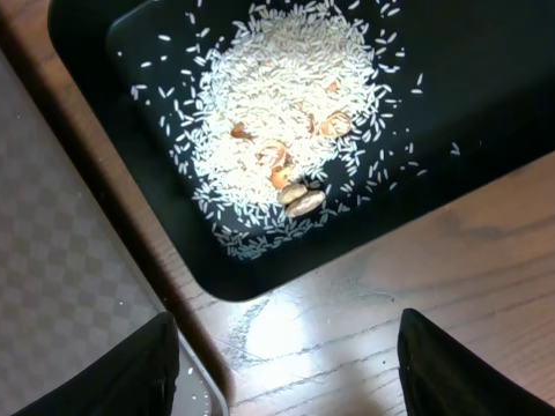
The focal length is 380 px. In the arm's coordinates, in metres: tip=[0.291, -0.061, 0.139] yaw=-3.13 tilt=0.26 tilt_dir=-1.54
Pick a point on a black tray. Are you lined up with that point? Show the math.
Black tray: at (522, 93)
Going straight down, the gripper lands at: (283, 221)
Offset right in the picture: about 0.143 m
Offset up in the picture: about 0.080 m
Picture right, in the arm's axes = (cos(yaw), sin(yaw)) = (cos(-3.13), sin(-3.13)) = (-1.000, -0.012)
Picture up, in the arm's axes = (-sin(yaw), cos(yaw)) = (0.012, -1.000)
Move = offset right * picture right + offset up * picture up = 0.143 * (-1.000, -0.012) + 0.080 * (0.012, -1.000) = (-0.142, -0.082) m
Goal = tip + move = (0.291, -0.061) + (-0.142, -0.082) = (0.149, -0.143) m
Length of the move = sqrt((-0.142)^2 + (-0.082)^2) = 0.164 m
Lined up (within 0.02 m)? 0.164 >= 0.02, so no
